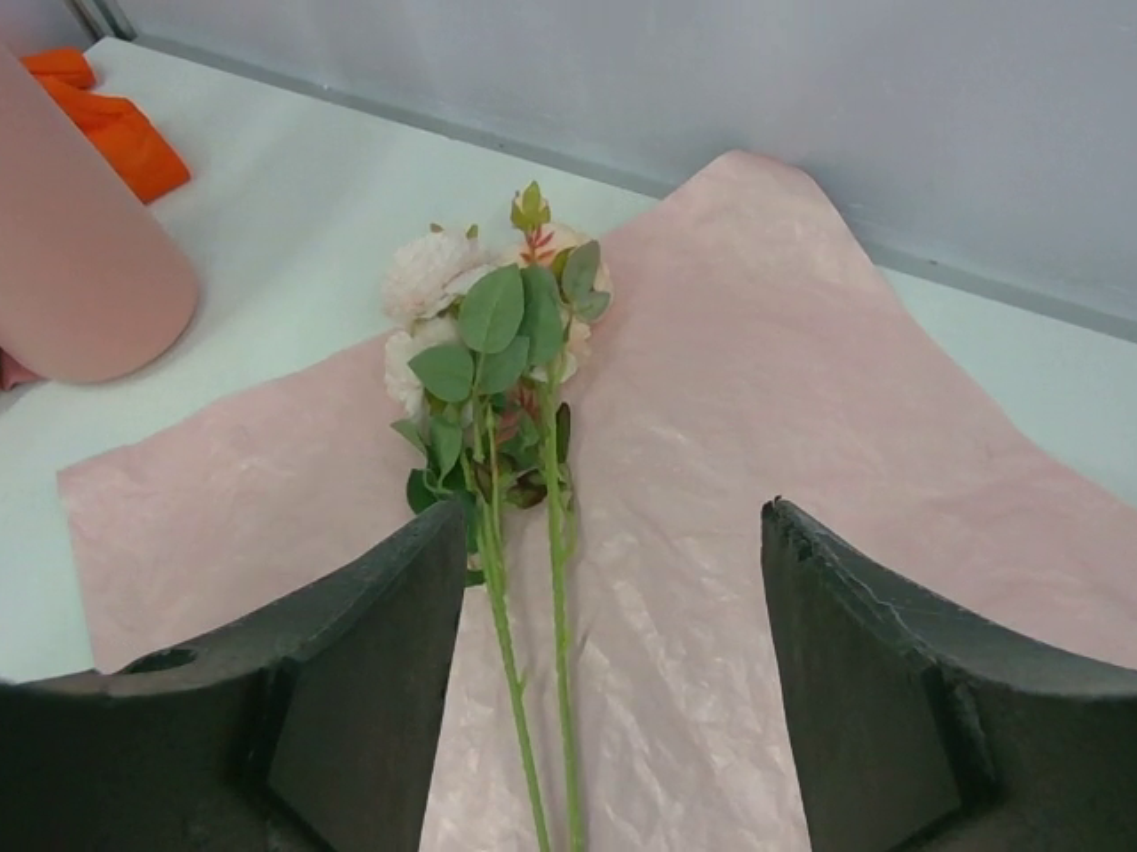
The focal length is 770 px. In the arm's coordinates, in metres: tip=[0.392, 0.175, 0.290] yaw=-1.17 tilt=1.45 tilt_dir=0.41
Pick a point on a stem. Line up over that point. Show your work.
Stem: at (548, 400)
Spot straight below the gripper: (630, 759)
Error right in the image ≈ -0.047 m
Error up in the image ≈ 0.196 m
Image right, in the arm's axes = (cos(yaw), sin(yaw)) = (cos(-1.17), sin(-1.17)) = (0.390, -0.921)
Image up, in the arm's axes = (-sin(yaw), cos(yaw)) = (0.921, 0.390)
Move = error right × image right + error up × image up = -0.047 × (0.390, -0.921) + 0.196 × (0.921, 0.390) = (0.162, 0.120) m
Target = tip + move = (0.392, 0.175) + (0.162, 0.120) = (0.554, 0.295) m
Distance to move = √(0.162² + 0.120²) = 0.202 m
Lined up before the move (within 0.02 m)? 0.202 ≥ 0.02, so no
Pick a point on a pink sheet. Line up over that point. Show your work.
Pink sheet: at (766, 389)
Spot straight below the gripper: (630, 759)
Error right in the image ≈ 0.089 m
Error up in the image ≈ 0.220 m
Image right, in the arm's axes = (cos(yaw), sin(yaw)) = (cos(-1.17), sin(-1.17)) = (0.390, -0.921)
Image up, in the arm's axes = (-sin(yaw), cos(yaw)) = (0.921, 0.390)
Move = error right × image right + error up × image up = 0.089 × (0.390, -0.921) + 0.220 × (0.921, 0.390) = (0.237, 0.004) m
Target = tip + move = (0.392, 0.175) + (0.237, 0.004) = (0.629, 0.179) m
Distance to move = √(0.237² + 0.004²) = 0.237 m
Lined up before the move (within 0.02 m)? 0.237 ≥ 0.02, so no
